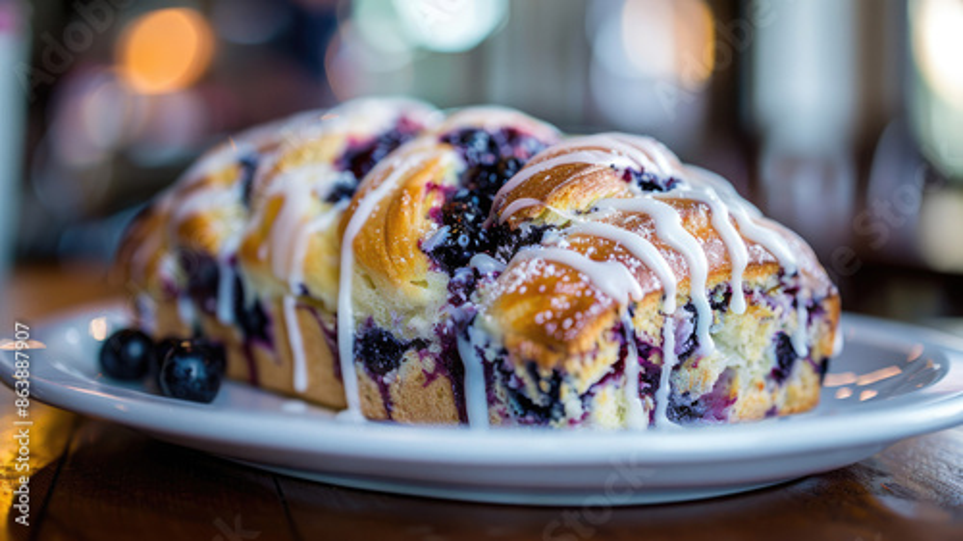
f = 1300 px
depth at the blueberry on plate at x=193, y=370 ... 306mm.
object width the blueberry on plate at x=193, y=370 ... 16mm.
